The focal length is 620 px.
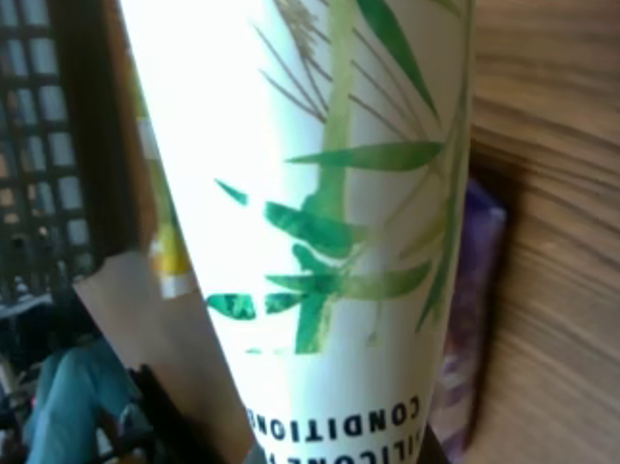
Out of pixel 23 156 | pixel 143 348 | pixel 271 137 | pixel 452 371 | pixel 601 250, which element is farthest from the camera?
pixel 143 348

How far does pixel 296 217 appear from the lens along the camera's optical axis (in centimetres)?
6.2

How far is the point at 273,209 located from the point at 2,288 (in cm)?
50.2

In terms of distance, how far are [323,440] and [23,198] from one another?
1.605ft

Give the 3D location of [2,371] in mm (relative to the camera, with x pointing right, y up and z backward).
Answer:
(-1046, -475, -2202)

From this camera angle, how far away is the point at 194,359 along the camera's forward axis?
50.9cm

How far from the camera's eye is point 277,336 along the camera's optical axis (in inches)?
2.60

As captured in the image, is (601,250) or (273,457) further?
(601,250)

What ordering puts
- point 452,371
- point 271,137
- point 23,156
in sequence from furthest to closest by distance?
point 23,156 > point 452,371 > point 271,137

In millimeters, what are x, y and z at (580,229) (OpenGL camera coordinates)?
(81, 1, -181)

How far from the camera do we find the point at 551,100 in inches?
7.05

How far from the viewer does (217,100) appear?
0.061 m

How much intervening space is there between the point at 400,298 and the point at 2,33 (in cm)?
49.6

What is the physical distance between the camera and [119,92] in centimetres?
52.1

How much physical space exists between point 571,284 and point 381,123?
150mm

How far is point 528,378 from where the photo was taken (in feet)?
0.694

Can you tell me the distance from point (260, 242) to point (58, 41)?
49.7 centimetres

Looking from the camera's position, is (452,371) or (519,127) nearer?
(519,127)

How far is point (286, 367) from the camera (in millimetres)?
66

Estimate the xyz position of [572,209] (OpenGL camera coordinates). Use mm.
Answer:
(79, 7, -181)

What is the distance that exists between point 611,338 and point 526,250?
0.037 meters

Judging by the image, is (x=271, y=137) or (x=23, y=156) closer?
(x=271, y=137)

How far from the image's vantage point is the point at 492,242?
0.200 meters
